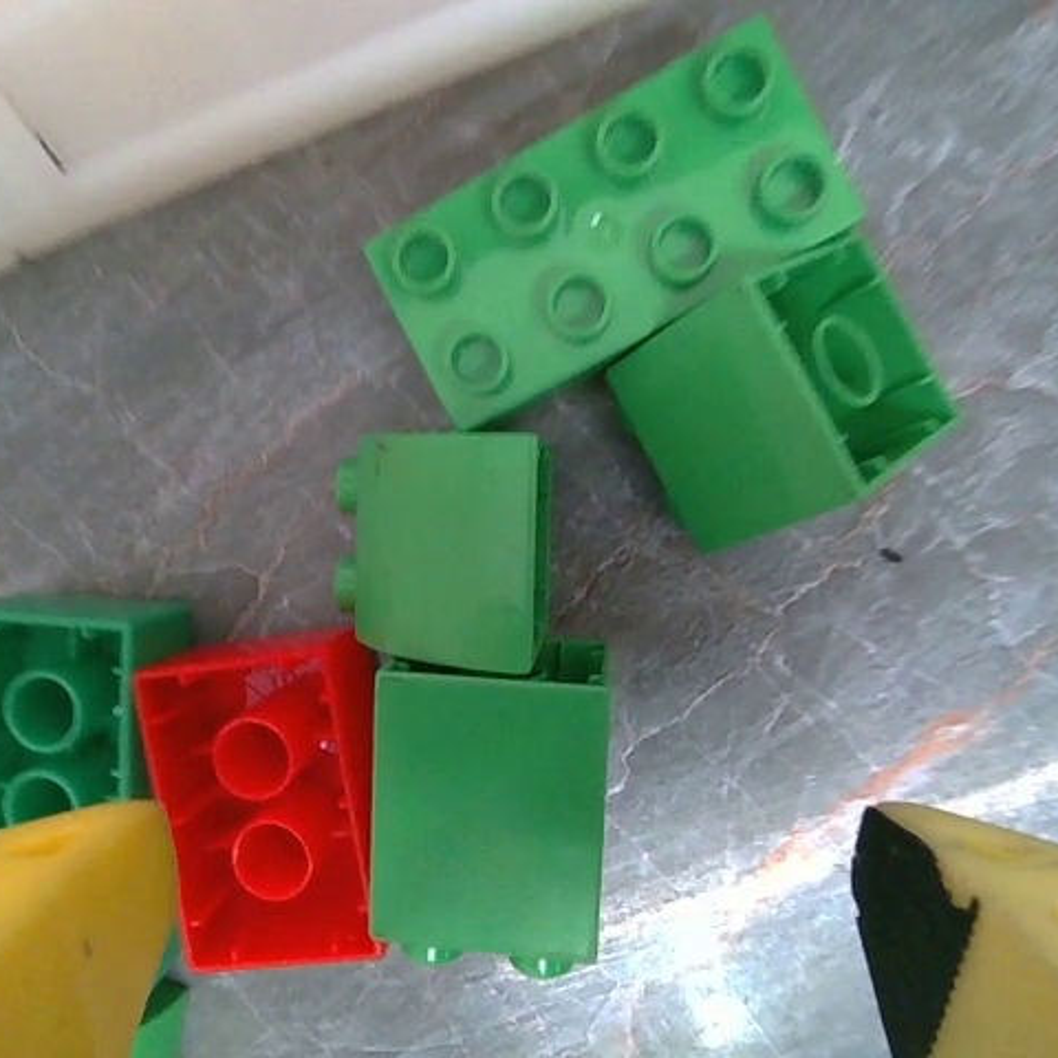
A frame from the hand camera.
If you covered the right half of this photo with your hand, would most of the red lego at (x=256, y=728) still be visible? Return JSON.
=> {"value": "yes"}
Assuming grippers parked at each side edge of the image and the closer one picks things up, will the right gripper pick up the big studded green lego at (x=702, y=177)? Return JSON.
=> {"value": "yes"}
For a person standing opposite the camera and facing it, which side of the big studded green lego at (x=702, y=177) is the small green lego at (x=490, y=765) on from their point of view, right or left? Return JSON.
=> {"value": "right"}
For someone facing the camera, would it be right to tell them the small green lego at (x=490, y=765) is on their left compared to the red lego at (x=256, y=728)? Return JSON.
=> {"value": "yes"}
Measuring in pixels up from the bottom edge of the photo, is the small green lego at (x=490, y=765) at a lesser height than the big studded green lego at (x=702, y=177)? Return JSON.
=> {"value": "yes"}
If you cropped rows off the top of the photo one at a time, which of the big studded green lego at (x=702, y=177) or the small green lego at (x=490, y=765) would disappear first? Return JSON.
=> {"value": "the big studded green lego"}
